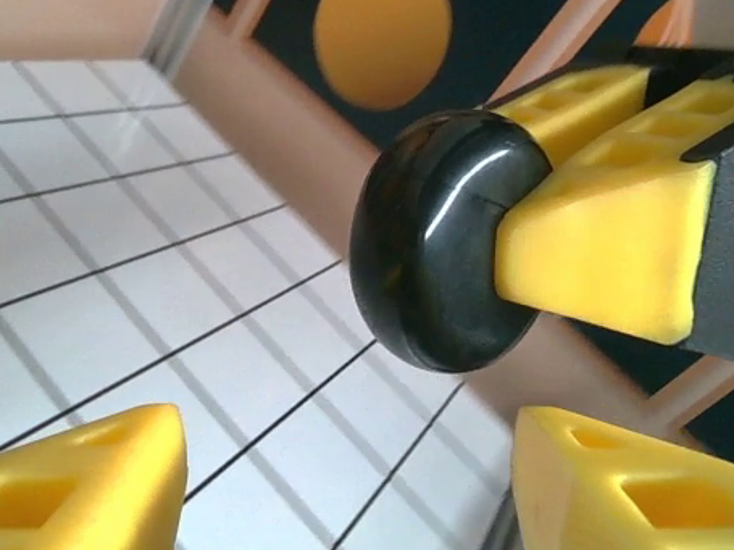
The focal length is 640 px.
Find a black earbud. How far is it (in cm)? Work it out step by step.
Position in the image: (436, 197)
Edge pixels: (434, 370), (459, 112)
Size in the image = √((459 - 434)² + (370 - 112)²) = 259 px
Real size ≈ 4.7 cm
Depth = focal length · real size / size in the image = 640 · 4.7 / 259 = 11.6 cm
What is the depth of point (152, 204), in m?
0.67
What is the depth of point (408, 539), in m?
0.53
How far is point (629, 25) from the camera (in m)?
0.64
